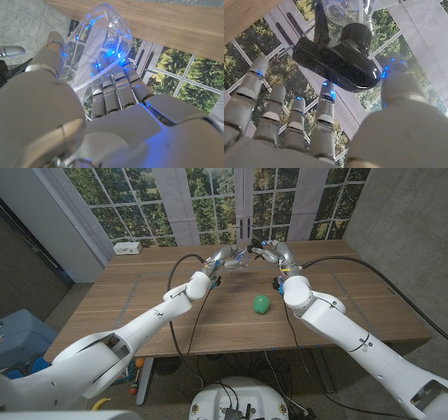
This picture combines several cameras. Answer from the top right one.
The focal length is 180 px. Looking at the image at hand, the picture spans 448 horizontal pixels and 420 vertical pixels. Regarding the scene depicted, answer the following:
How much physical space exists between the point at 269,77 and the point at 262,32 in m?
0.130

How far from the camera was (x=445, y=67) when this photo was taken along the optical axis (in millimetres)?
644

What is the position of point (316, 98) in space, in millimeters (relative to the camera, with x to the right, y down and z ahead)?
(-67, 46, 601)

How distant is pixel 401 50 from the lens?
62.7 centimetres

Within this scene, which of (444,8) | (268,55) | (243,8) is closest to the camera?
(243,8)

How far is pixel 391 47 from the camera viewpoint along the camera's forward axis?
0.623 meters

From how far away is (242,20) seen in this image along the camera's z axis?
50.8 cm

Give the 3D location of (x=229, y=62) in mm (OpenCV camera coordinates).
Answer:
(-339, -61, 565)

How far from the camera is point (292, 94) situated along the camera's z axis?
593 millimetres

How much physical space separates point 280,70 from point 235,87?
156 millimetres

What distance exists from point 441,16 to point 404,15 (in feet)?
0.394

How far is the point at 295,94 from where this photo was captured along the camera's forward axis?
59.4 centimetres

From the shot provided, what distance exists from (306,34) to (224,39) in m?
0.239

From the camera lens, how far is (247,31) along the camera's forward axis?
568 mm

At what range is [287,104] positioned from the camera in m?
0.592

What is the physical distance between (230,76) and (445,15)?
2.329 ft

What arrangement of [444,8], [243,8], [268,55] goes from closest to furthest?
[243,8], [268,55], [444,8]

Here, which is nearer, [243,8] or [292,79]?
[243,8]

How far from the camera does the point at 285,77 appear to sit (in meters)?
0.587

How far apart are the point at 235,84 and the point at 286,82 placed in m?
0.162

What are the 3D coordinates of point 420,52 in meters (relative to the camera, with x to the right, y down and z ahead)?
(0.275, -0.091, 0.634)
